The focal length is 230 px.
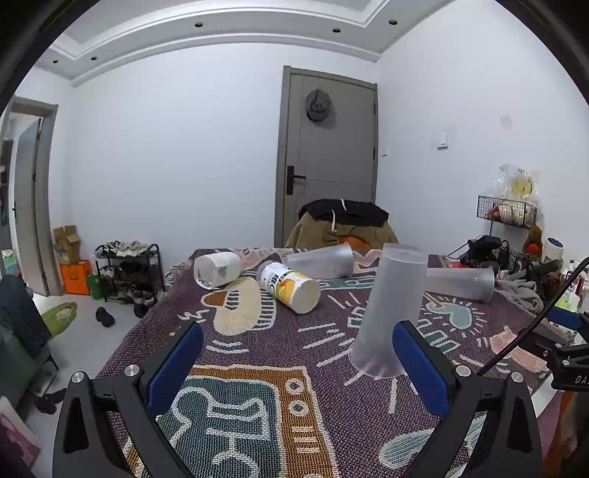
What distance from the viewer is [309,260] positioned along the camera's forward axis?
1.725 feet

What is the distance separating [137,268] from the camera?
1.553 metres

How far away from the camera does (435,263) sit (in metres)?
0.653

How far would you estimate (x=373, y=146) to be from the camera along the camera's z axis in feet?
5.881

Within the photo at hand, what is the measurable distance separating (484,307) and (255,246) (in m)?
1.694

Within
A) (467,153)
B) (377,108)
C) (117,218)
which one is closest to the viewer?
(467,153)

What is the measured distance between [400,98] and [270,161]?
1.195 metres

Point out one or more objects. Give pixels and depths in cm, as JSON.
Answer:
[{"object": "white-labelled jar", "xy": [217, 268], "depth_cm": 42.3}, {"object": "yellow-labelled can", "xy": [289, 287], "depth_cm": 37.1}, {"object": "frosted cup", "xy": [390, 313], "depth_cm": 22.3}]

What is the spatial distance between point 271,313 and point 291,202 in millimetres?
1541

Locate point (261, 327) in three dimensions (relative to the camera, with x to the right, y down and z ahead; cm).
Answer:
(-5.4, 11.1, 33.6)

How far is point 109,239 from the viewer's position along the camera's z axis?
5.183ft

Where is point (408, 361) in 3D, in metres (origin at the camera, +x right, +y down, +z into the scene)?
(0.052, 0.050, 0.089)

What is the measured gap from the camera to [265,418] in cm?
17.6

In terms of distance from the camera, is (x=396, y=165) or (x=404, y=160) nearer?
(x=404, y=160)

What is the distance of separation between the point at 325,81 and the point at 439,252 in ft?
5.461

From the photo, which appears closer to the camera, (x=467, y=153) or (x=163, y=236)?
(x=467, y=153)

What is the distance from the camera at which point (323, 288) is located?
19.10 inches

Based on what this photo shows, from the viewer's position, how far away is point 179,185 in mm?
1605
